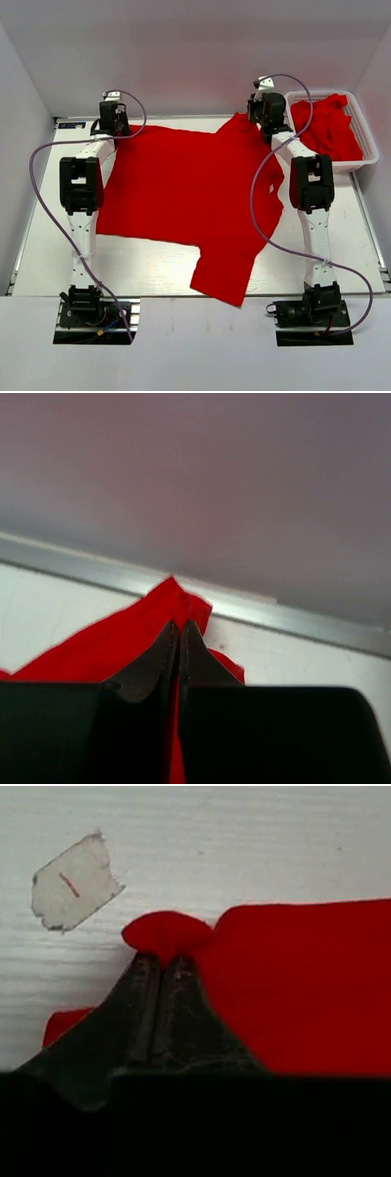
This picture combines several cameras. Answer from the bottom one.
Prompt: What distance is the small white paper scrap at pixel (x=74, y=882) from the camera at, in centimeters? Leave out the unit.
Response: 19.1

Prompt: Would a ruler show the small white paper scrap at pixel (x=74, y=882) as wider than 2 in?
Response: No

